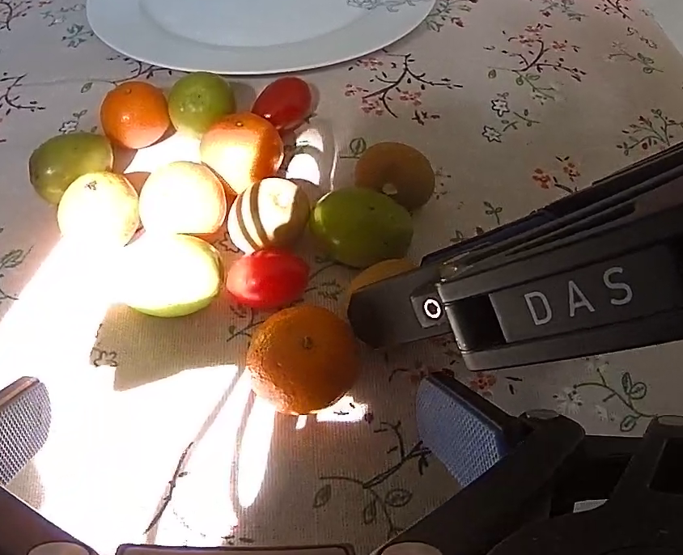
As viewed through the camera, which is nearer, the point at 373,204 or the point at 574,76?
the point at 373,204

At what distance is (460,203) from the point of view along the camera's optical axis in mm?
241

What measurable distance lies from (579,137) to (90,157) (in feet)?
0.73

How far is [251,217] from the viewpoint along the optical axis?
203 millimetres

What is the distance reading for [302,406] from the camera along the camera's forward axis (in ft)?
0.58

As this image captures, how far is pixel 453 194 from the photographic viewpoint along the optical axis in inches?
9.61

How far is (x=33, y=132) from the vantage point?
252mm

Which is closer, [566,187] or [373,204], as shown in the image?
[373,204]

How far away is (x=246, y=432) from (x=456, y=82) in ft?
0.64

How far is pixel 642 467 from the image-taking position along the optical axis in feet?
0.26

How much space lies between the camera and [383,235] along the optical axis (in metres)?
0.21

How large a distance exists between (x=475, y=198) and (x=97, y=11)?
0.752ft

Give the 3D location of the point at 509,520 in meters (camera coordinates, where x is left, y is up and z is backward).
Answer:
(-0.022, -0.031, -0.071)

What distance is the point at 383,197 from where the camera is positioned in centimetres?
21.2

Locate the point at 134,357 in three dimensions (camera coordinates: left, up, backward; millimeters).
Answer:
(68, -28, -192)

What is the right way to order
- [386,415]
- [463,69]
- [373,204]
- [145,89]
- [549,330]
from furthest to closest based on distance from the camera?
[463,69] > [145,89] > [373,204] > [386,415] > [549,330]

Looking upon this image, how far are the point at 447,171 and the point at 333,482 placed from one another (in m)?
0.14

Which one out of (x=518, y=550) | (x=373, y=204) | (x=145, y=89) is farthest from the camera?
(x=145, y=89)

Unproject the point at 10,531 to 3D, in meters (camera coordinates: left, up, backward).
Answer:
(0.039, -0.032, -0.062)

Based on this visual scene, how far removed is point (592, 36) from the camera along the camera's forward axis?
33.2 cm

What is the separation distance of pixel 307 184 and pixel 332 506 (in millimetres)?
126

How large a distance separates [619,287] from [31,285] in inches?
7.82
